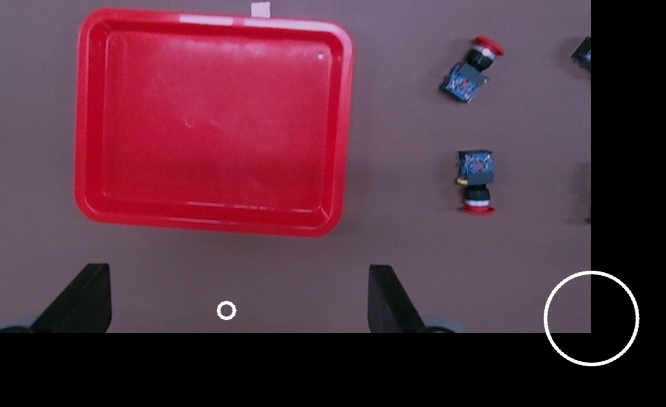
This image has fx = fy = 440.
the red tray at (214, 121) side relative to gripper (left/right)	Left.
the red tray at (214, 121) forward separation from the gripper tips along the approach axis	0.400 m.
